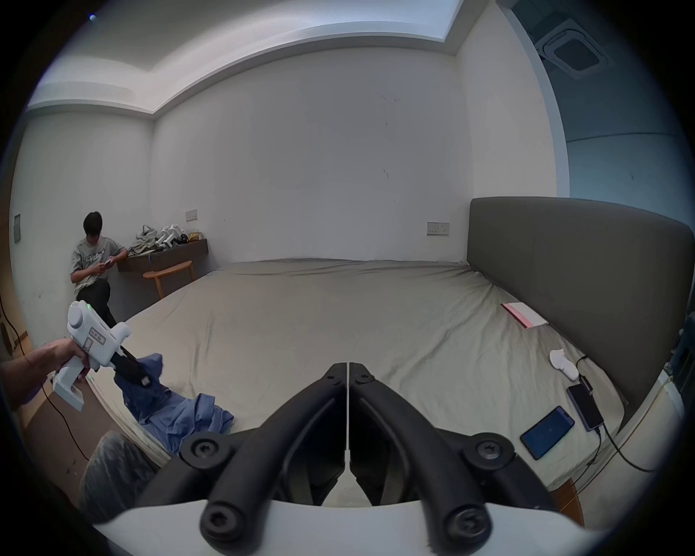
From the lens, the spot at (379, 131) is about 1.20 m away.
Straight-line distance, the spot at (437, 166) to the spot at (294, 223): 1.13 m.
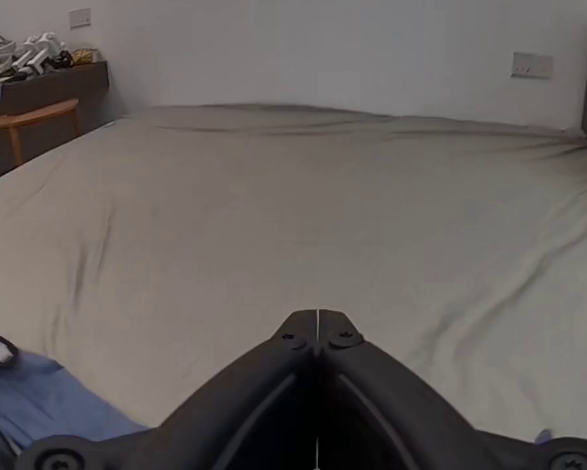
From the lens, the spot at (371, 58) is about 1.30 m away.
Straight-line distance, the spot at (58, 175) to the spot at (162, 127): 0.48 m.
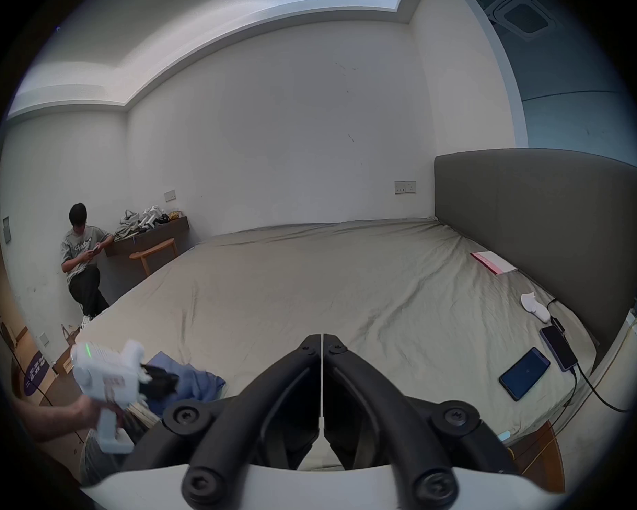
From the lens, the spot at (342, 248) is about 0.99 m away.
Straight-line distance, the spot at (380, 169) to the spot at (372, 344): 1.27 m.
